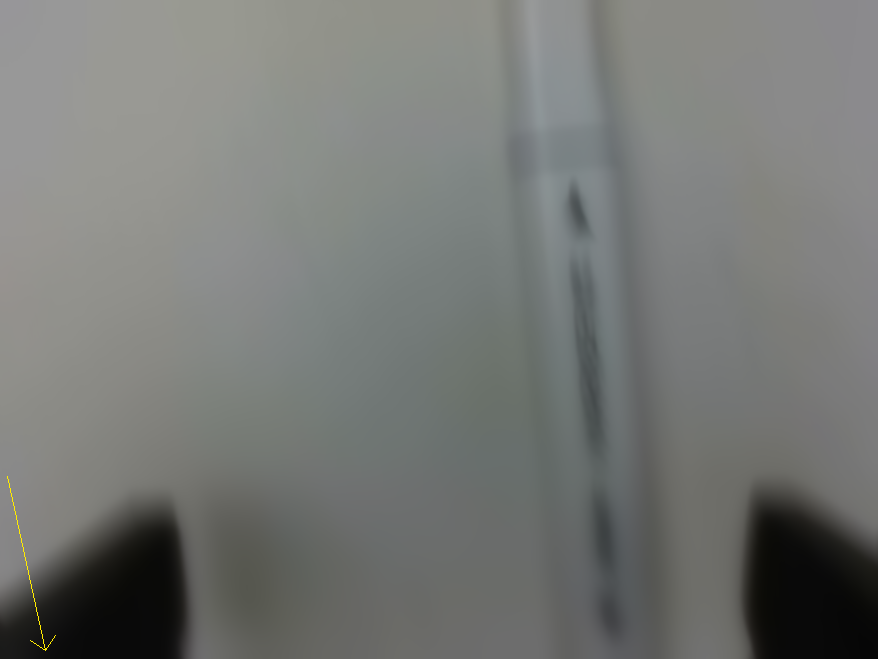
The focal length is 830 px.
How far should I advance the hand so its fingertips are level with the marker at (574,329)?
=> Around 22 mm
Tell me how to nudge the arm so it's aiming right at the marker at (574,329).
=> Right 19 mm and up 23 mm
